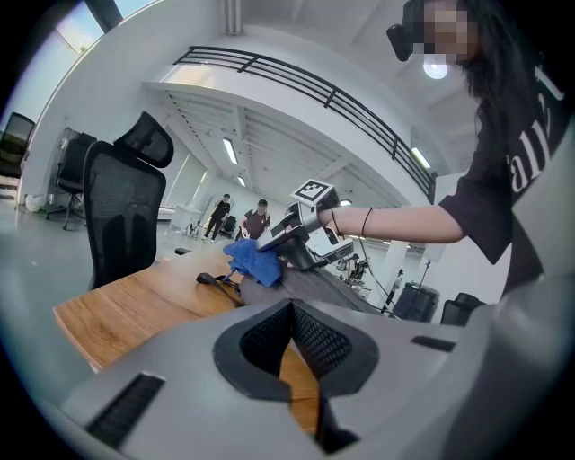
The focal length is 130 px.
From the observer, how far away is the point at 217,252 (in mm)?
627

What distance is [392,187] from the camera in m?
1.900

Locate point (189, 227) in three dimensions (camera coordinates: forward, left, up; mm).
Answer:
(3652, 3092, 118)

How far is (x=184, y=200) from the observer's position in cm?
438.7

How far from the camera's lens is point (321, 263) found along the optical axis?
0.260m

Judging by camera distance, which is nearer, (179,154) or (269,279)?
(269,279)

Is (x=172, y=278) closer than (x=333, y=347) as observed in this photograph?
No

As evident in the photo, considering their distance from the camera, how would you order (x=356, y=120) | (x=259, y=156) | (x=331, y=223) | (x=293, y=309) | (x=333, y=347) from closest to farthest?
(x=333, y=347) < (x=293, y=309) < (x=331, y=223) < (x=356, y=120) < (x=259, y=156)

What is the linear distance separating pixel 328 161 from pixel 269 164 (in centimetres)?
181.5

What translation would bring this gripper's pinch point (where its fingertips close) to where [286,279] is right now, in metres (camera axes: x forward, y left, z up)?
(0.154, 0.014, -0.044)

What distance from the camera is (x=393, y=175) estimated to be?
186.9 cm

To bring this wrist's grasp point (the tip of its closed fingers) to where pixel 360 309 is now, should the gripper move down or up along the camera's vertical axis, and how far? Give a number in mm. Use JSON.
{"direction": "down", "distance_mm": 91}

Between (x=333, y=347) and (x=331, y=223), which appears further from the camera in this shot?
(x=331, y=223)

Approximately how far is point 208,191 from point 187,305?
548.8 cm

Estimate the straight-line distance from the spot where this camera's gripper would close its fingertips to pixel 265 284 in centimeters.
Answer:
15.5

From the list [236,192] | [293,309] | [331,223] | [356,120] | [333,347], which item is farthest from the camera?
[236,192]

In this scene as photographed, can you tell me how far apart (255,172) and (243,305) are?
481.8 cm

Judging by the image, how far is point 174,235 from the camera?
10.138 ft

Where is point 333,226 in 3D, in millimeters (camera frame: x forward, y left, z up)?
(238, -81, 8)

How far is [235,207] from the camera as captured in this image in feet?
16.092

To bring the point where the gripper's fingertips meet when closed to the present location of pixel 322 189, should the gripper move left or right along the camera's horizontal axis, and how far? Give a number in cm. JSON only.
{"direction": "right", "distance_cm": 5.8}

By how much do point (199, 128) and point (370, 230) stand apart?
4.479 metres

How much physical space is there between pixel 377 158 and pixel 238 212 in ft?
15.154

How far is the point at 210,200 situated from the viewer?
464.5 centimetres

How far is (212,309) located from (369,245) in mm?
4798

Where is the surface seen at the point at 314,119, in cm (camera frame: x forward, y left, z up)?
(152.5, -33.9, 152.1)

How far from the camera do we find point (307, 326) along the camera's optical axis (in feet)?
0.264
